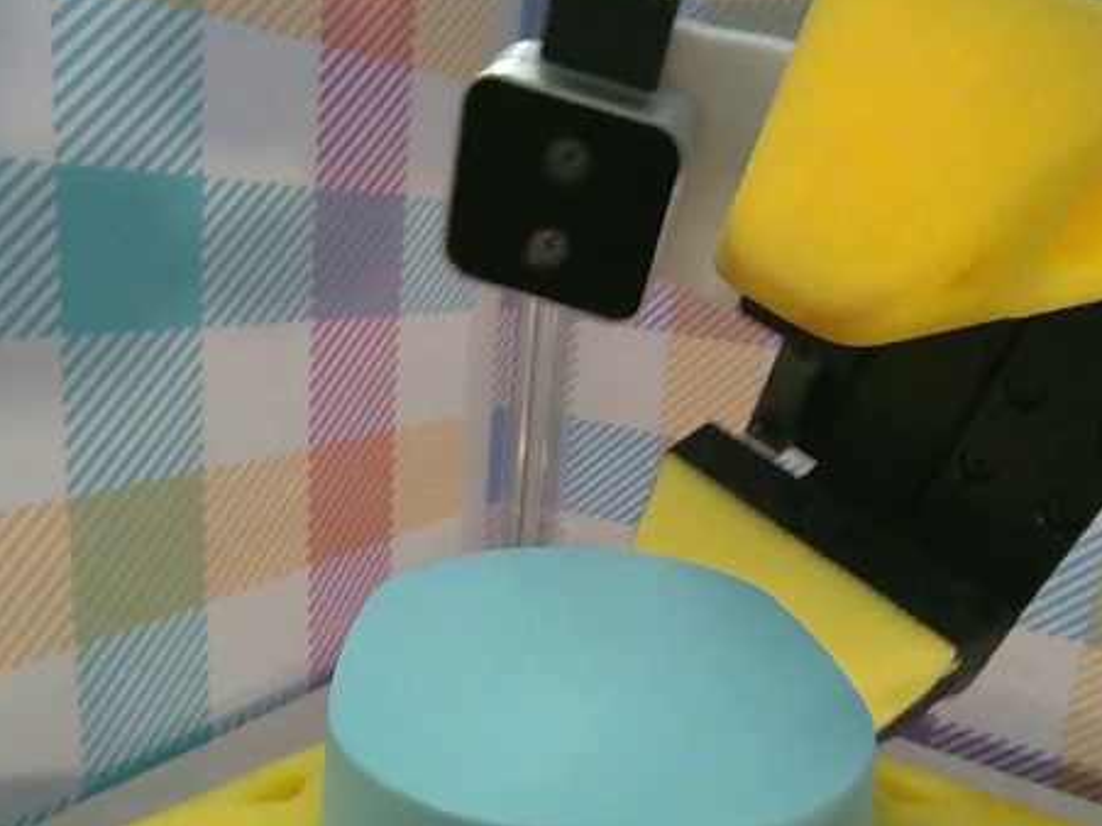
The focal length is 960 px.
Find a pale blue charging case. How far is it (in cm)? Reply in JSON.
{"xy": [594, 805], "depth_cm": 5.2}
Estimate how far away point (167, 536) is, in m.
0.579
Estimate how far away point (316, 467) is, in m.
0.676
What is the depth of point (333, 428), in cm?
68.5
